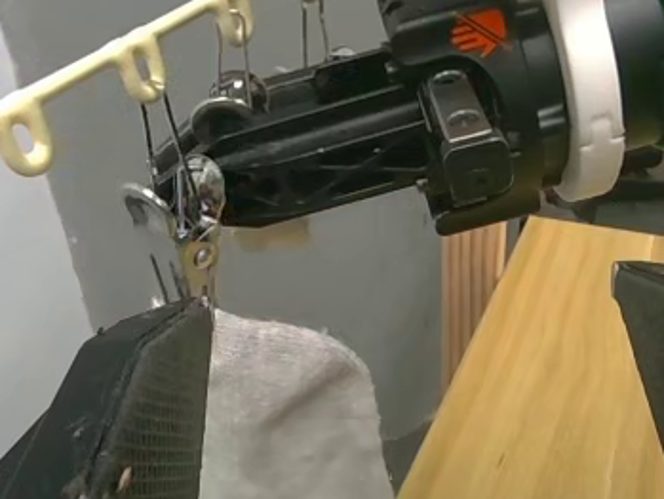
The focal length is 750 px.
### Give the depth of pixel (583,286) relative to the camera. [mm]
Approximately 523 millimeters.

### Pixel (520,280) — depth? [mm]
Around 532 millimeters.

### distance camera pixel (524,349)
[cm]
Looks like 46.9 centimeters.

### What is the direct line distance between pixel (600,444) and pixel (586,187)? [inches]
Best guess: 10.6 inches.

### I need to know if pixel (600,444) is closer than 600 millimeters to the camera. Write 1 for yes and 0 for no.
1

